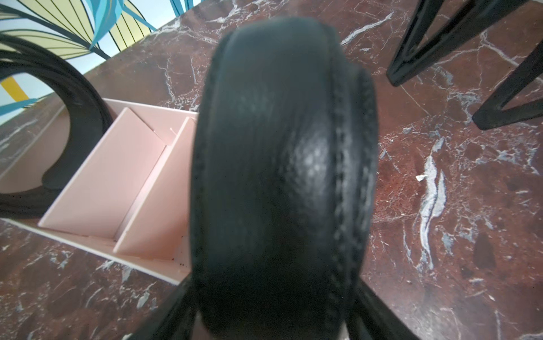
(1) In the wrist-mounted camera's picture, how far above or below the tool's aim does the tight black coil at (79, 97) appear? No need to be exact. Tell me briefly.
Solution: It's 6 centimeters up.
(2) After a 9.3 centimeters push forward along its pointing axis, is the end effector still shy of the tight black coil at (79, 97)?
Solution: yep
